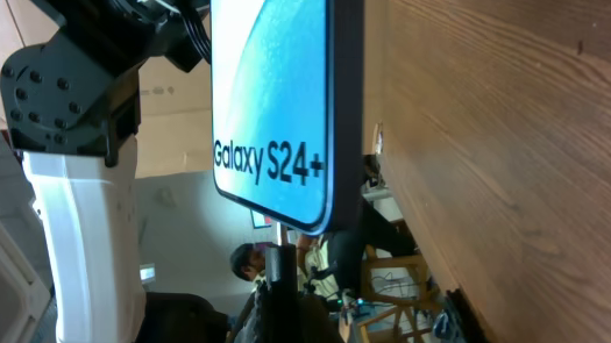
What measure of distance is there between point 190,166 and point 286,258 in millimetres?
851

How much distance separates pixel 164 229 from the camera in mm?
4299

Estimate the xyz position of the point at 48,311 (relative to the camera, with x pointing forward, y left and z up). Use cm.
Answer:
(364.9, 255.2, -138.6)

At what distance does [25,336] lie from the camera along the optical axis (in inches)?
129.12

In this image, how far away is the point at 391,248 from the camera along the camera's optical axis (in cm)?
278.4

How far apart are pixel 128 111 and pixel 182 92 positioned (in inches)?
21.31

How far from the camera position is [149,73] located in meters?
0.747

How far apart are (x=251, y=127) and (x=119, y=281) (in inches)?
9.70

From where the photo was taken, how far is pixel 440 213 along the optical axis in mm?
570

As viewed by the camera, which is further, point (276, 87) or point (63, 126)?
point (63, 126)

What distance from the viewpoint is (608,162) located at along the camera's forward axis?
0.275 metres

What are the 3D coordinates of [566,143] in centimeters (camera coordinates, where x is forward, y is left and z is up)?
(31.1, -21.3, 2.3)

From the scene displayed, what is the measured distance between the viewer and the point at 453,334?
51.7cm

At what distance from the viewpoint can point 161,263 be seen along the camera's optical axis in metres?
4.368

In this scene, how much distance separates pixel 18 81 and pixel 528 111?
396 millimetres

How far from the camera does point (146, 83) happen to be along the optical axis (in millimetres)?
757

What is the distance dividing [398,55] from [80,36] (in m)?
0.567

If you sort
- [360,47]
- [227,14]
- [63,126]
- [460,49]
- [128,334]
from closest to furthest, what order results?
[360,47] < [227,14] < [63,126] < [128,334] < [460,49]

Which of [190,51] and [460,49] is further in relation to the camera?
[460,49]

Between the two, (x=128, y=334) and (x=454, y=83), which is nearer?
(x=128, y=334)

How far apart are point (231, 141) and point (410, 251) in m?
2.864

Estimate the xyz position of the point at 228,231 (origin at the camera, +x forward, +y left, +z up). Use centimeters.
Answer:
(425.2, 86.8, -68.4)

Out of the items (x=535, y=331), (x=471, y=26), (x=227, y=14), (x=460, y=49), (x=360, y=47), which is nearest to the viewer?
(x=360, y=47)
